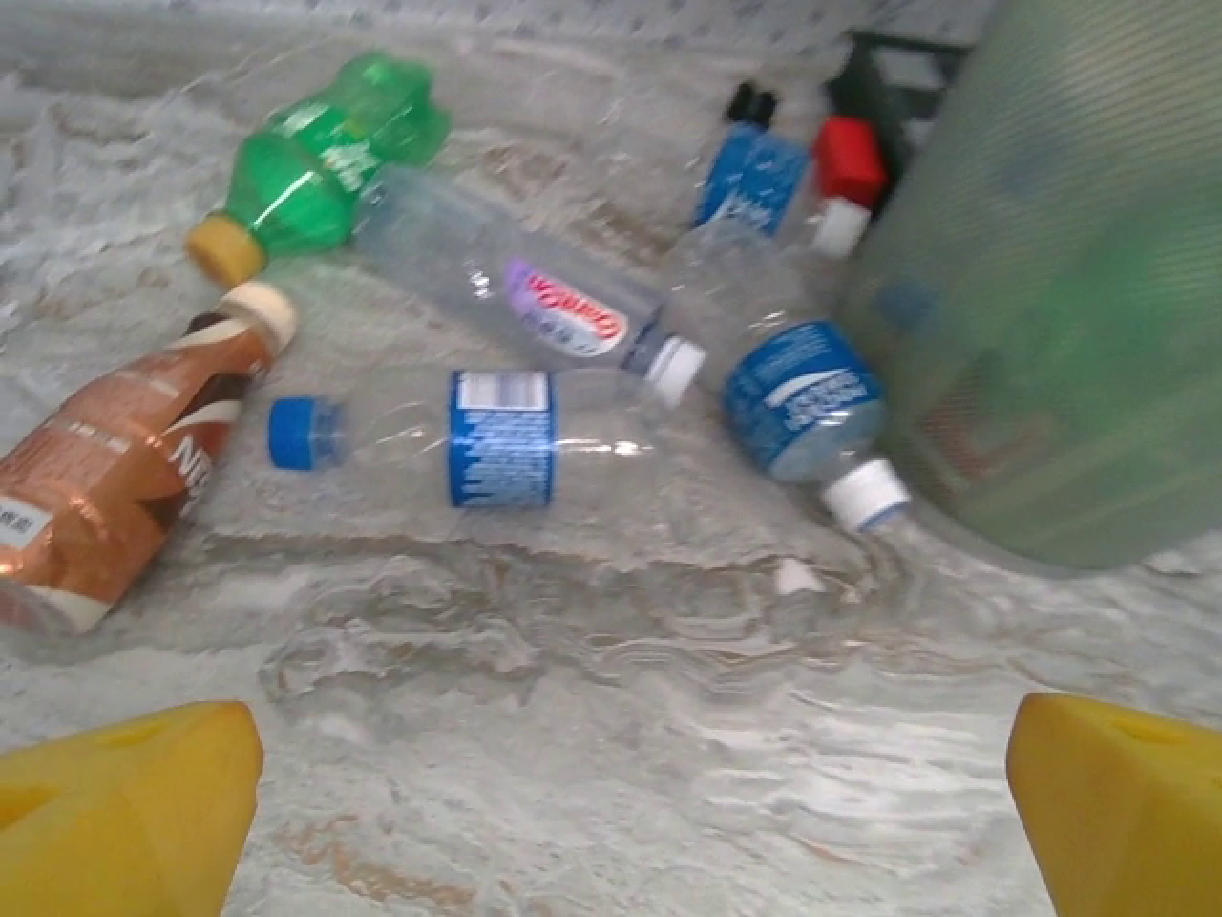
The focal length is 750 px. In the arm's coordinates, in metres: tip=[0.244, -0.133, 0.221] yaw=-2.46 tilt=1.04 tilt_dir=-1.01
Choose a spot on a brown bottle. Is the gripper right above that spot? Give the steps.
Brown bottle: pixel (105, 478)
Where the gripper would land: (514, 876)
Error right in the image ≈ -0.151 m
Error up in the image ≈ 0.109 m
Image right, in the arm's axes = (cos(yaw), sin(yaw)) = (cos(-2.46), sin(-2.46)) = (-0.777, -0.630)
Image up, in the arm's axes = (-sin(yaw), cos(yaw)) = (0.630, -0.777)
Move = error right × image right + error up × image up = -0.151 × (-0.777, -0.630) + 0.109 × (0.630, -0.777) = (0.186, 0.010) m
Goal = tip + move = (0.244, -0.133) + (0.186, 0.010) = (0.430, -0.123) m
Distance to move = √(0.186² + 0.010²) = 0.186 m
Lined up (within 0.02 m)? 0.186 ≥ 0.02, so no
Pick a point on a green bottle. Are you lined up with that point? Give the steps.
Green bottle: pixel (316, 165)
Where the gripper would land: (514, 876)
Error right in the image ≈ -0.121 m
Error up in the image ≈ 0.283 m
Image right, in the arm's axes = (cos(yaw), sin(yaw)) = (cos(-2.46), sin(-2.46)) = (-0.777, -0.630)
Image up, in the arm's axes = (-sin(yaw), cos(yaw)) = (0.630, -0.777)
Move = error right × image right + error up × image up = -0.121 × (-0.777, -0.630) + 0.283 × (0.630, -0.777) = (0.272, -0.144) m
Goal = tip + move = (0.244, -0.133) + (0.272, -0.144) = (0.516, -0.277) m
Distance to move = √(0.272² + (-0.144)²) = 0.308 m
Lined up (within 0.02 m)? 0.308 ≥ 0.02, so no
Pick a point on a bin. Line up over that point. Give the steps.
Bin: pixel (1070, 287)
Where the gripper would land: (514, 876)
Error right in the image ≈ 0.165 m
Error up in the image ≈ 0.169 m
Image right, in the arm's axes = (cos(yaw), sin(yaw)) = (cos(-2.46), sin(-2.46)) = (-0.777, -0.630)
Image up, in the arm's axes = (-sin(yaw), cos(yaw)) = (0.630, -0.777)
Move = error right × image right + error up × image up = 0.165 × (-0.777, -0.630) + 0.169 × (0.630, -0.777) = (-0.022, -0.235) m
Goal = tip + move = (0.244, -0.133) + (-0.022, -0.235) = (0.222, -0.368) m
Distance to move = √((-0.022)² + (-0.235)²) = 0.236 m
Already lined up (within 0.02 m)? 0.236 ≥ 0.02, so no
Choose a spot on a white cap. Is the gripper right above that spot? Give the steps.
White cap: pixel (865, 495)
Where the gripper would land: (514, 876)
Error right in the image ≈ 0.135 m
Error up in the image ≈ 0.143 m
Image right, in the arm's axes = (cos(yaw), sin(yaw)) = (cos(-2.46), sin(-2.46)) = (-0.777, -0.630)
Image up, in the arm's axes = (-sin(yaw), cos(yaw)) = (0.630, -0.777)
Move = error right × image right + error up × image up = 0.135 × (-0.777, -0.630) + 0.143 × (0.630, -0.777) = (-0.015, -0.196) m
Goal = tip + move = (0.244, -0.133) + (-0.015, -0.196) = (0.229, -0.329) m
Distance to move = √((-0.015)² + (-0.196)²) = 0.197 m
Lined up (within 0.02 m)? 0.197 ≥ 0.02, so no
